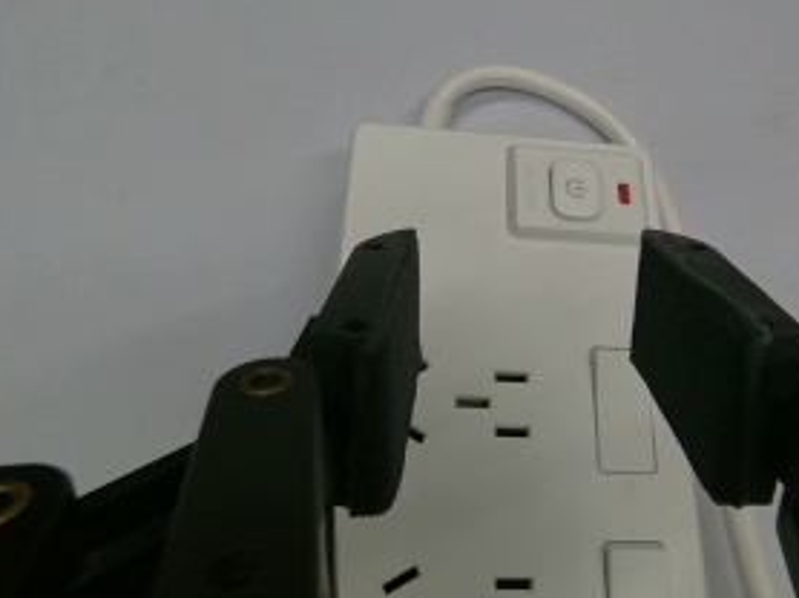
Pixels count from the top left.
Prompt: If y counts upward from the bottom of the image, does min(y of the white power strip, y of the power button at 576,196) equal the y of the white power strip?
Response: yes

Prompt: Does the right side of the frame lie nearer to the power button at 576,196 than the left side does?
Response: yes

